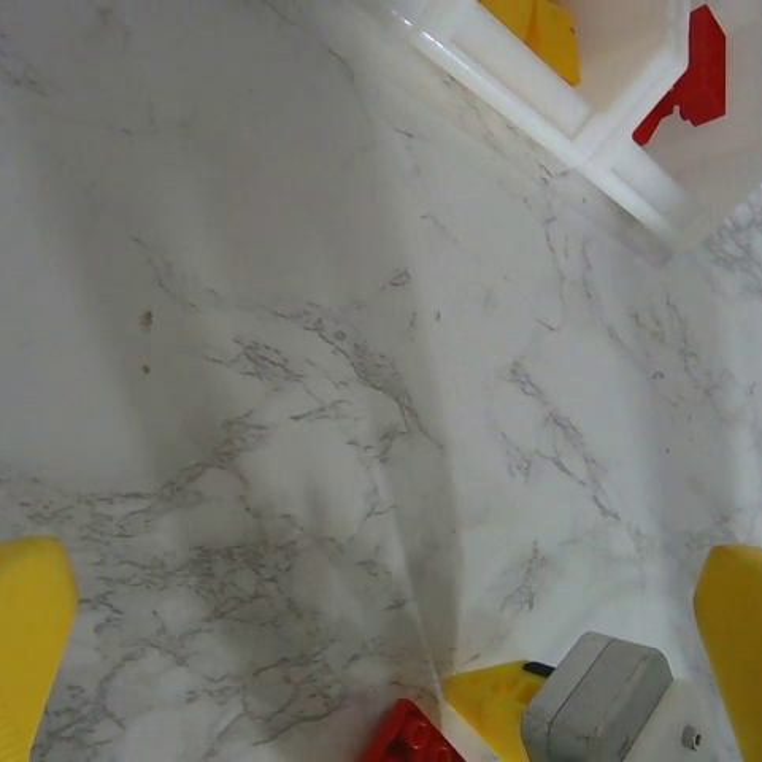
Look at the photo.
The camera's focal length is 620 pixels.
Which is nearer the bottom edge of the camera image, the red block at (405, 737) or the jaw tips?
The red block at (405, 737) is closer to the bottom edge than the jaw tips.
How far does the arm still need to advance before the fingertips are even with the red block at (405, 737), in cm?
I'd say 6.7 cm.
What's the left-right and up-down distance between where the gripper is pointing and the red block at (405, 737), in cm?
Slide 0.8 cm right and 15.9 cm down.
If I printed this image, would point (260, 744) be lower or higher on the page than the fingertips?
Point (260, 744) is lower in the image.
